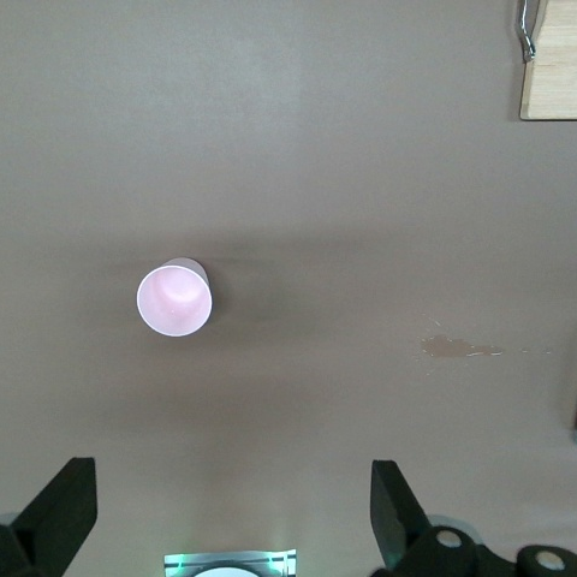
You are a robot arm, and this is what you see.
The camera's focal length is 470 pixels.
Prompt: Which horizontal and vertical shift centers the end effector on the pink cup at (172, 295) in millimetres?
Response: left: 100 mm, then up: 27 mm

Prompt: From the fingertips, how far forward (along the gripper axis) is the pink cup at (172, 295) in millimetres?
Response: 388 mm

